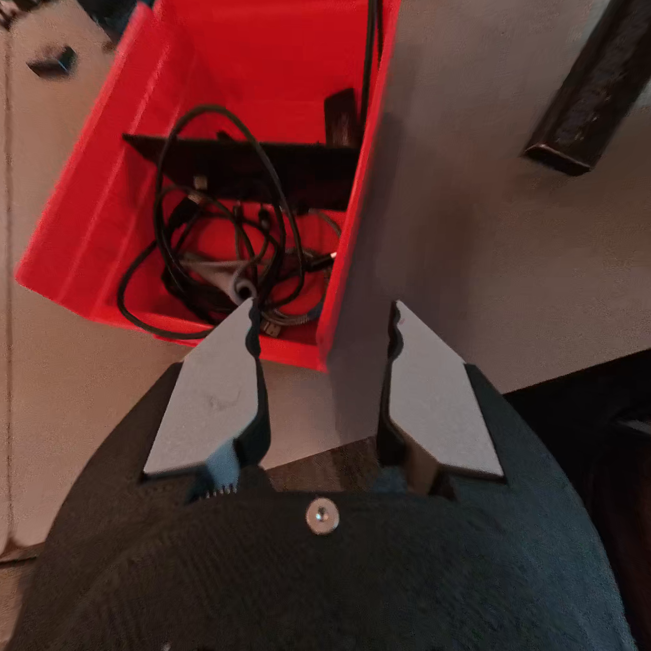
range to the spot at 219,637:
0.038 metres
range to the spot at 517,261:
0.229 metres
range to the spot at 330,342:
0.201 metres
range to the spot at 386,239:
0.254 metres
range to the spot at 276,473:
0.650 metres
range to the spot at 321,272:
0.250 metres
